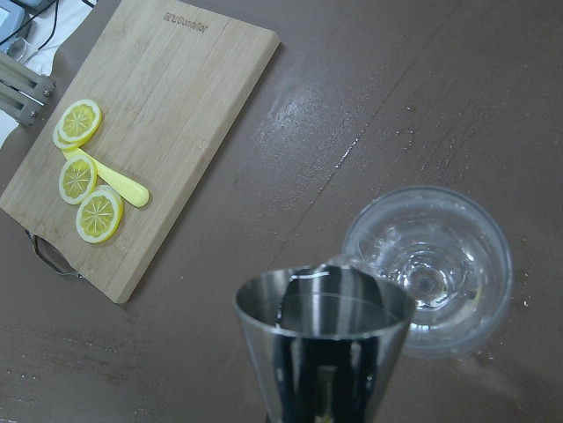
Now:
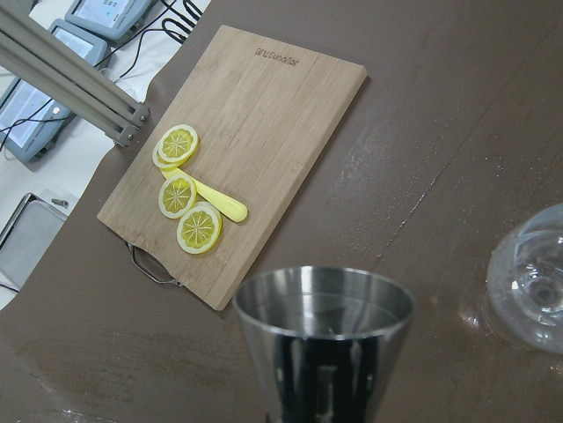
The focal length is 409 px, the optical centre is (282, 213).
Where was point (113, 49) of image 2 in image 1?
[31, 16]
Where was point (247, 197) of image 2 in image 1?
[150, 179]
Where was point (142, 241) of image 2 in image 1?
[43, 230]
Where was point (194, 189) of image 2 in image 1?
[94, 171]
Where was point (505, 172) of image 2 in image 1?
[416, 147]
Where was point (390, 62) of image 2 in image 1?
[303, 26]
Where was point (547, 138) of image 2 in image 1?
[460, 109]
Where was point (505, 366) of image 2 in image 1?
[407, 356]
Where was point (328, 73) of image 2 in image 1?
[237, 40]
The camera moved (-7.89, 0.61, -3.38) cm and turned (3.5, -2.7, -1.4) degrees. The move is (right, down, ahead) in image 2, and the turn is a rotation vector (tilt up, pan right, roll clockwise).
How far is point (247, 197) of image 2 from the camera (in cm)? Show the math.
Same point in image 1: (150, 179)
Lens distortion: small
Without the rotation = (150, 179) rotated by (-3.5, 2.7, 1.4) degrees = (172, 201)
Disparity in x = 172 − 247 = -75 px
Pixels from centre = 172 − 282 = -110 px
Depth = (focal length × move right − pixels from centre × move ahead) ÷ disparity = (409 × (-7.89) − (-110) × (-3.38)) ÷ (-75) = (-3227.01 − 371.8) ÷ (-75) = -3598.81 ÷ (-75) = 48.0 cm
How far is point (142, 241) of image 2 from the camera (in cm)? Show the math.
Same point in image 1: (43, 230)
Lens distortion: small
Without the rotation = (43, 230) rotated by (-3.5, 2.7, 1.4) degrees = (67, 249)
Disparity in x = 67 − 142 = -75 px
Pixels from centre = 67 − 282 = -215 px
Depth = (focal length × move right − pixels from centre × move ahead) ÷ disparity = (409 × (-7.89) − (-215) × (-3.38)) ÷ (-75) = (-3227.01 − 726.7) ÷ (-75) = -3953.71 ÷ (-75) = 52.7 cm
